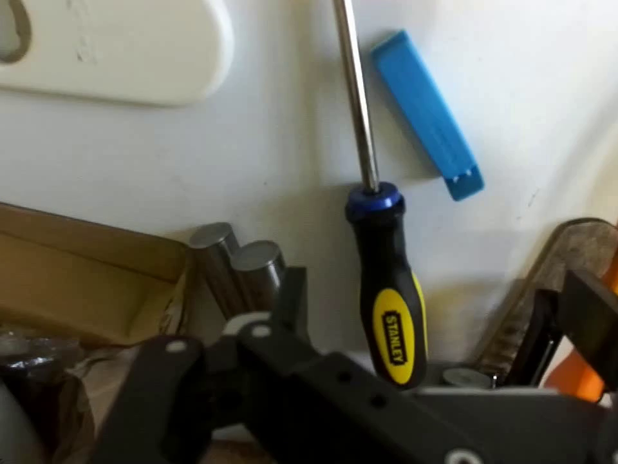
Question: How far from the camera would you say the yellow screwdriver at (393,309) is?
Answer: The camera is 0.184 metres from the yellow screwdriver at (393,309).

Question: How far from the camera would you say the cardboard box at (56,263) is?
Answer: The camera is 0.196 metres from the cardboard box at (56,263).

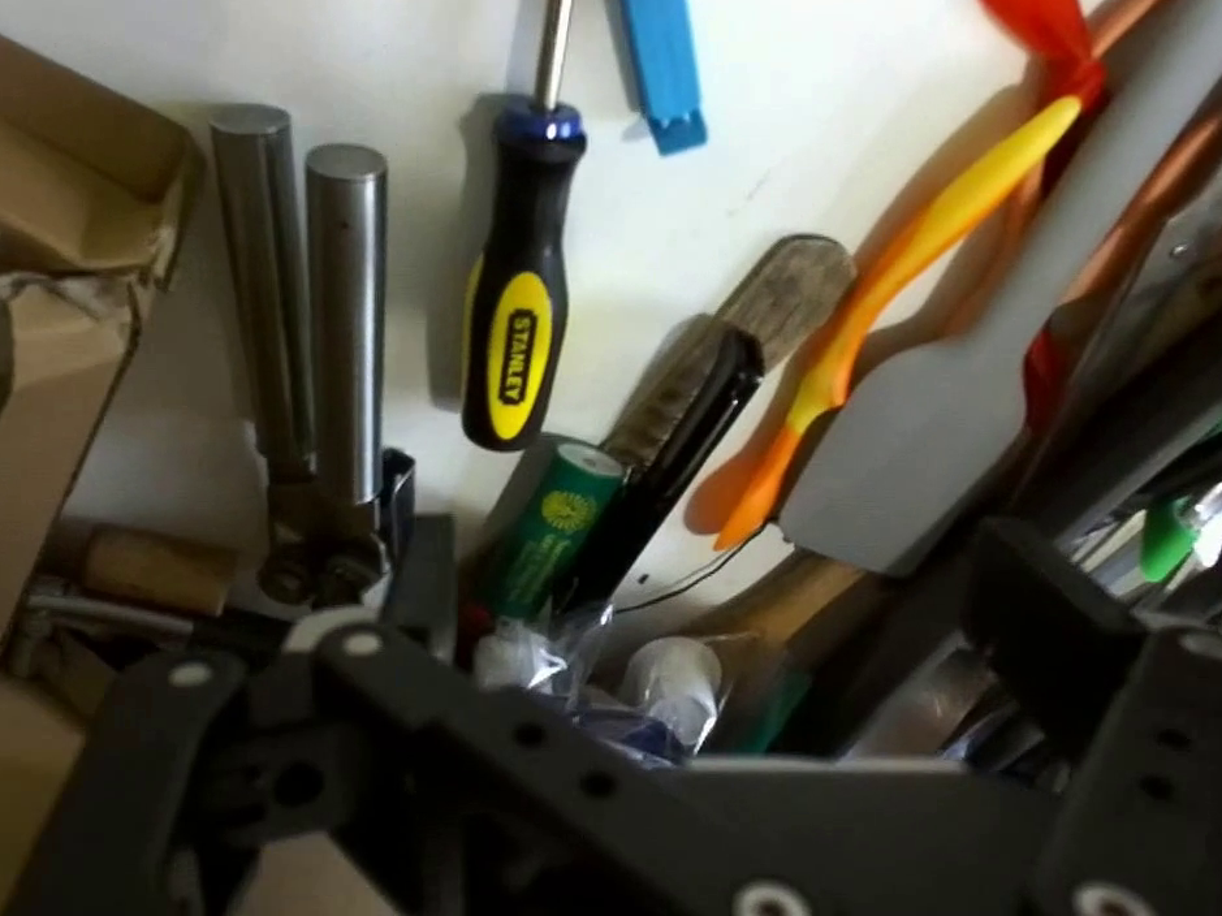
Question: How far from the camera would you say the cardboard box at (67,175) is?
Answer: The camera is 0.225 metres from the cardboard box at (67,175).

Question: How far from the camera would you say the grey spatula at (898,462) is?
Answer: The camera is 0.287 metres from the grey spatula at (898,462).

